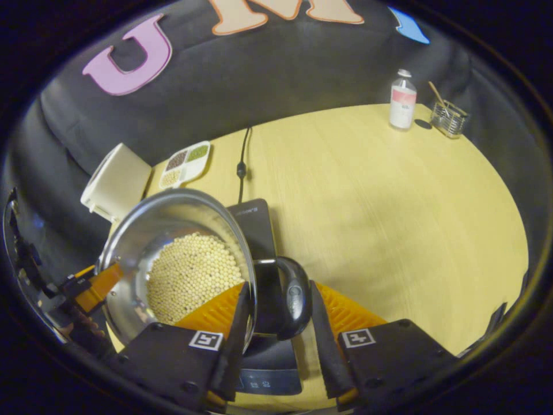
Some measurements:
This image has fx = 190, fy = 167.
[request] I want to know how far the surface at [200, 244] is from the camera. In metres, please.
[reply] 0.204 metres
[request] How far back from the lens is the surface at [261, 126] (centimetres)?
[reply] 40.3 centimetres
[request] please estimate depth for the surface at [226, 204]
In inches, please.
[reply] 11.1 inches
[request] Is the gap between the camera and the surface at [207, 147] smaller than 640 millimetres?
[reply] yes
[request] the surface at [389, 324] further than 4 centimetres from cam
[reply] yes
